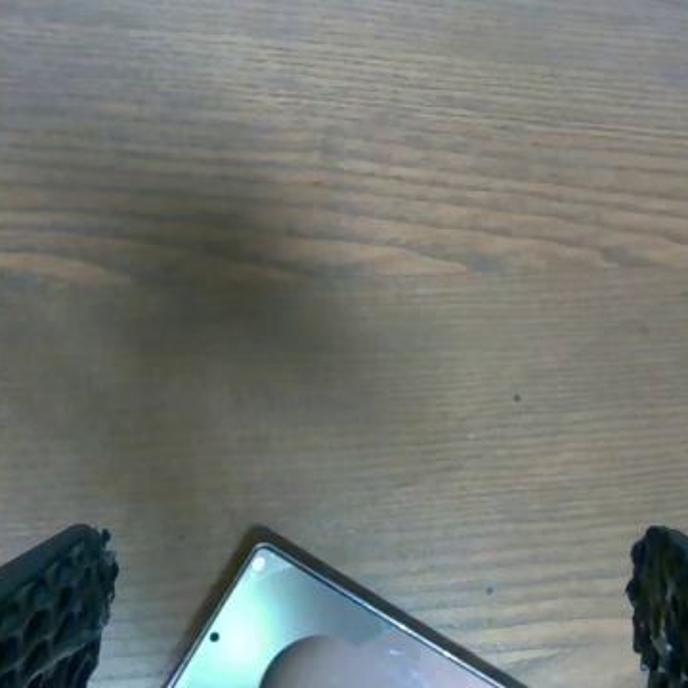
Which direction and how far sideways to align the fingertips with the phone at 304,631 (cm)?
2.8 centimeters to the left

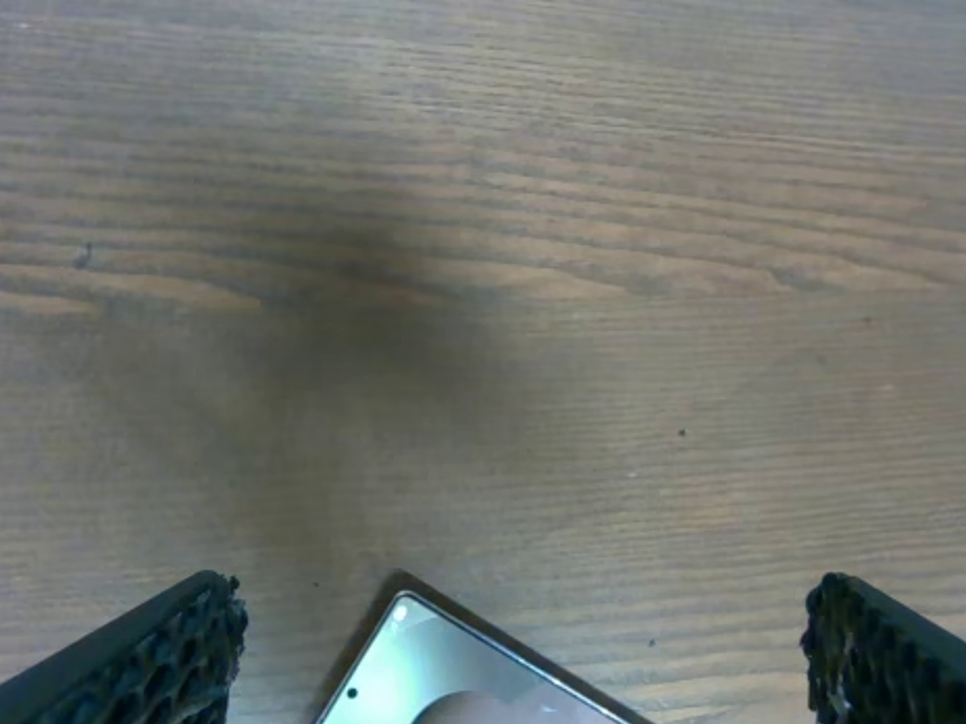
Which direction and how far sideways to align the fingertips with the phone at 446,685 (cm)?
3.0 centimeters to the left

